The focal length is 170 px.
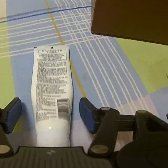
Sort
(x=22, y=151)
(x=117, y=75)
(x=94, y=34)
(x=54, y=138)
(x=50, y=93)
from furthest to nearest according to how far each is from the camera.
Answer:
(x=94, y=34) → (x=117, y=75) → (x=50, y=93) → (x=54, y=138) → (x=22, y=151)

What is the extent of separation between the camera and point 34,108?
0.498 feet

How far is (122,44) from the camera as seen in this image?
230 millimetres

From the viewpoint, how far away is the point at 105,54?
0.217 m

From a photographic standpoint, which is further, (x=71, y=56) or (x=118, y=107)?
(x=71, y=56)

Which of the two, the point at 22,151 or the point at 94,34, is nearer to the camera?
the point at 22,151

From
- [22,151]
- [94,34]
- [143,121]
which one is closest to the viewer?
[22,151]

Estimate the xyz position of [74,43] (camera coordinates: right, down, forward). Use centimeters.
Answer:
(-1.3, -5.4, 22.0)

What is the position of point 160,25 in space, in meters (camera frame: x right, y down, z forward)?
(0.111, -0.077, 0.209)

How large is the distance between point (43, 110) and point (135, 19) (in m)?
0.161

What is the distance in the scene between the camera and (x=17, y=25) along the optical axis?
0.224m

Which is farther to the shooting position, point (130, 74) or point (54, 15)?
point (54, 15)

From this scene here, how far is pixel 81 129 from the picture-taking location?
16.0 cm

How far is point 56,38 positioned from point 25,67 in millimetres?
62

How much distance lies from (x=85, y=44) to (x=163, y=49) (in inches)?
4.87

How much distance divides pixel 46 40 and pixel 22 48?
0.035m

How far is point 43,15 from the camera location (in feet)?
0.793

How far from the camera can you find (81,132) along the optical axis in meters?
0.159

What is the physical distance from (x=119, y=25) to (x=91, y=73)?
0.079 metres

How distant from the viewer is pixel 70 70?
0.189 metres

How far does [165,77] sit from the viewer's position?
21.0 centimetres

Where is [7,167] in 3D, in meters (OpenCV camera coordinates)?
(-0.025, 0.031, 0.051)

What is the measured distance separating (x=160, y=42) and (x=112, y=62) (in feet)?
0.315
